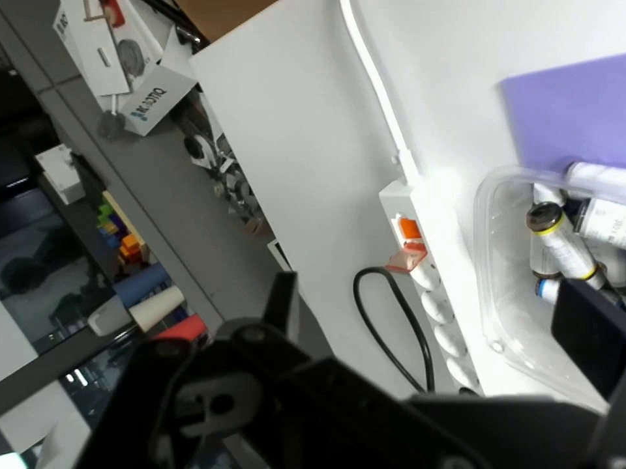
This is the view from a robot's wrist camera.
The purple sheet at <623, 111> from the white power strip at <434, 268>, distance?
Approx. 0.21 meters.
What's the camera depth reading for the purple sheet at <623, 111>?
Approx. 0.27 meters.
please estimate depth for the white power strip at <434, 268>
Approx. 0.44 meters.
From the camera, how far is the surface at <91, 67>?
Approx. 1.48 meters.
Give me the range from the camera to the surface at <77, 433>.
Approx. 1.74 meters.
